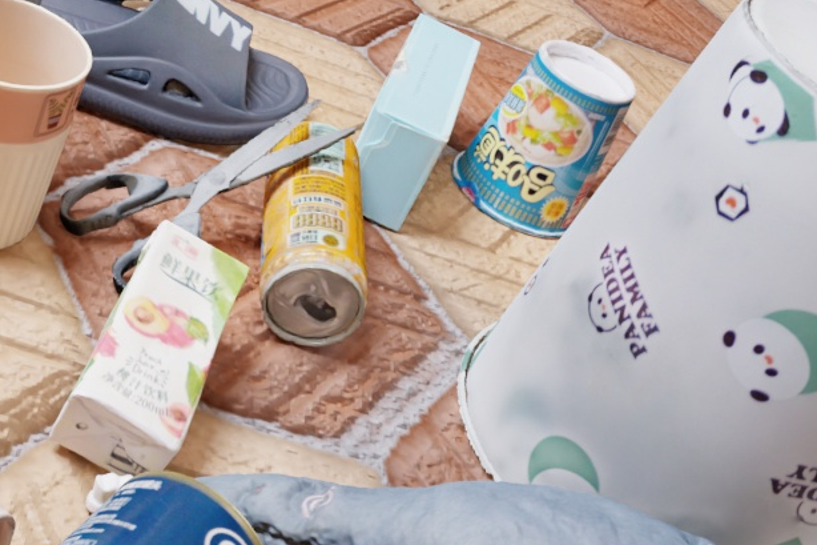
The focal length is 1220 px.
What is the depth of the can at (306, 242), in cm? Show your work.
Edges: (315, 153), (325, 346)
Physical span ≈ 10.9 cm
Apparent span = sqrt((325 - 315)^2 + (346 - 153)^2) = 193 px
Distance from the camera = focal length * physical span / apparent span = 1220 * 10.9 / 193 = 68.9 cm
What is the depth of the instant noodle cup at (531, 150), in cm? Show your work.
Edges: (591, 49), (493, 219)
Physical span ≈ 13.5 cm
Apparent span = sqrt((591 - 493)^2 + (219 - 49)^2) = 196 px
Distance from the camera = focal length * physical span / apparent span = 1220 * 13.5 / 196 = 84.0 cm
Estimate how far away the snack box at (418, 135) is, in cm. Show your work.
Edges: (457, 30), (364, 216)
Physical span ≈ 14.0 cm
Apparent span = sqrt((457 - 364)^2 + (216 - 30)^2) = 208 px
Distance from the camera = focal length * physical span / apparent span = 1220 * 14.0 / 208 = 82.1 cm
